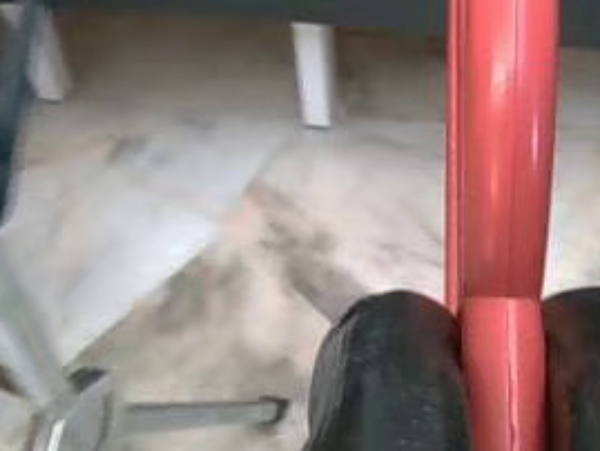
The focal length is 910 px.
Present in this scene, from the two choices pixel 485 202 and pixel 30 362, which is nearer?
pixel 485 202

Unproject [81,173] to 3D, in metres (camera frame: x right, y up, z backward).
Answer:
(-0.273, 0.064, -1.215)

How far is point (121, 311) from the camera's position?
104.3cm

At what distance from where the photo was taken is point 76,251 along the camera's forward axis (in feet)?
3.663

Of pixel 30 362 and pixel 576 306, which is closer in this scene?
pixel 576 306

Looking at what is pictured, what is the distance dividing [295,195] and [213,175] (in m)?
0.115

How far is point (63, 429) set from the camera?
58.0 centimetres

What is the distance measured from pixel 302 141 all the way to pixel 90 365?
0.406 meters

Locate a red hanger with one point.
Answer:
(500, 77)

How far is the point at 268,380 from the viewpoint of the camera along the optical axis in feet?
3.124

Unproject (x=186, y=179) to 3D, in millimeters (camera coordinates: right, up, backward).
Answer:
(-139, 55, -1184)

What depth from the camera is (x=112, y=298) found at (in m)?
1.058

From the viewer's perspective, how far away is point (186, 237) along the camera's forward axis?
1112mm

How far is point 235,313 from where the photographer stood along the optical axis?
1.021m

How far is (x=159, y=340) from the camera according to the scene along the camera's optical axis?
3.298 ft

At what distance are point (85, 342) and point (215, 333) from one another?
13.9 cm
